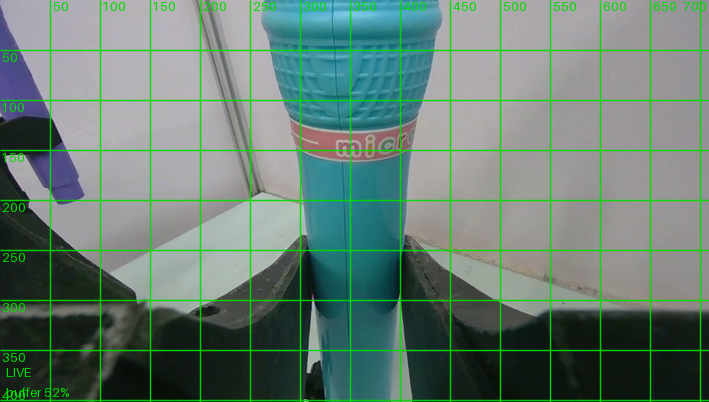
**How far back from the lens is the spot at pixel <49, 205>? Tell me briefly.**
Approximately 0.598 m.

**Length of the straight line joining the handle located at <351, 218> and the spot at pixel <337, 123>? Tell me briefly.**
0.028 m or so.

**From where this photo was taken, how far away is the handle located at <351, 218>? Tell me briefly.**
0.103 m, roughly.

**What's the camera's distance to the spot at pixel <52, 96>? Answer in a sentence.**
The spot at pixel <52, 96> sits about 0.568 m away.

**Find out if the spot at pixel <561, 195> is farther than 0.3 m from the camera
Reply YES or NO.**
YES

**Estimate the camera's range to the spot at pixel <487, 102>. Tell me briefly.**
Looks like 0.462 m.

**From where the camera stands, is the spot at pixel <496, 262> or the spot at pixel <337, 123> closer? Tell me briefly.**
The spot at pixel <337, 123>, by the look of it.

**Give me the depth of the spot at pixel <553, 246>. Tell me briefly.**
Close to 0.491 m.

